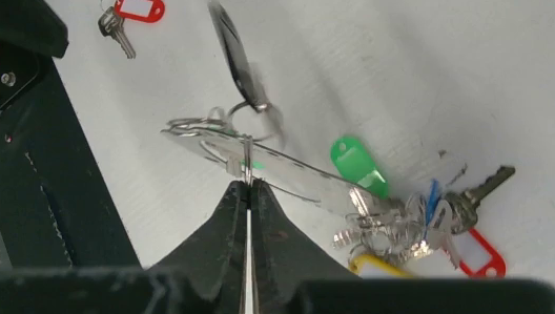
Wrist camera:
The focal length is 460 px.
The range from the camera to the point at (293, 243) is 9.3 centimeters.
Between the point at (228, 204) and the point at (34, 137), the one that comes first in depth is the point at (228, 204).
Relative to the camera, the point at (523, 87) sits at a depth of 27.0 centimeters.
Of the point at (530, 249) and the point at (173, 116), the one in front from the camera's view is the point at (530, 249).
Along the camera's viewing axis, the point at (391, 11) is 29.9 centimeters out.
